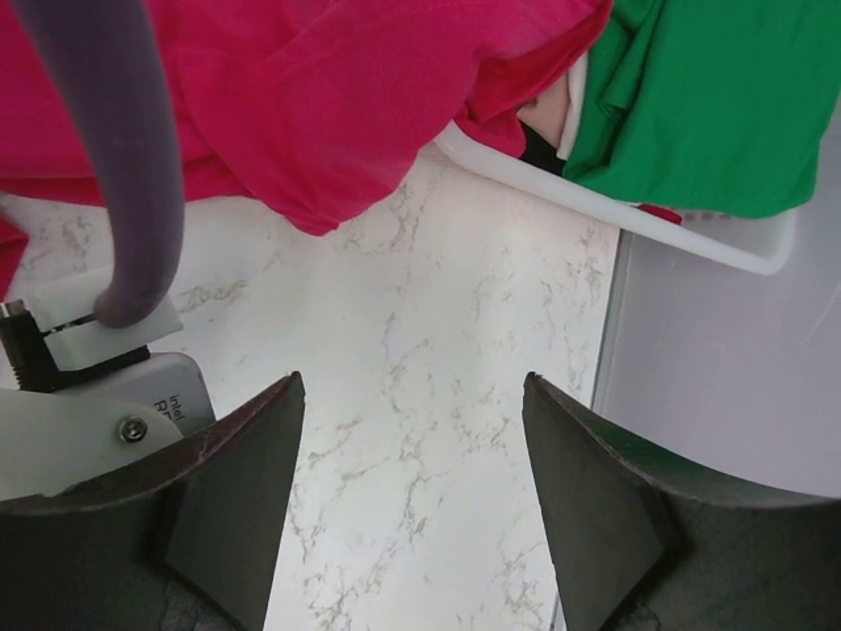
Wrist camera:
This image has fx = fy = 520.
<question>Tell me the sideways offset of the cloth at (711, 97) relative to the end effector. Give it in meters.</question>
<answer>right: 0.173</answer>
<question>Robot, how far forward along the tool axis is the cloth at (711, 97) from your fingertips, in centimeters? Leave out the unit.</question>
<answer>20.4</answer>
